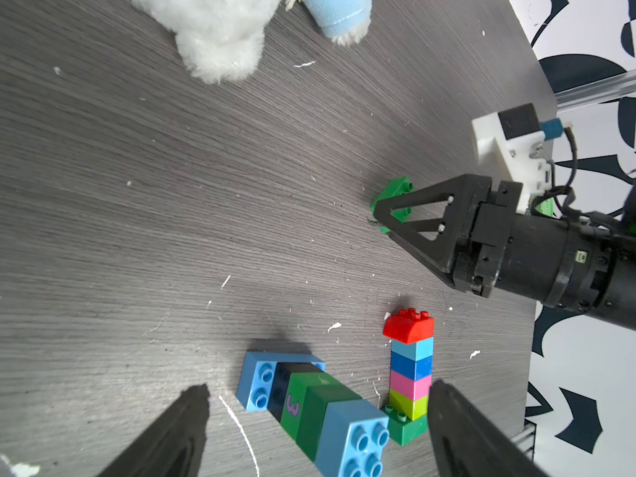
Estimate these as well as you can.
(1) If the goal is to move the gripper toward the light blue brick at (418, 350), is the correct sideways direction left or right?
Solution: right
(2) The light blue brick at (418, 350): which way does the green brick at (320, 396) have to move to get there, right or left?
Solution: right
(3) Which is it for the light blue brick at (418, 350) to reach the green brick at (320, 396): farther from the camera, or closer to it?
Solution: closer
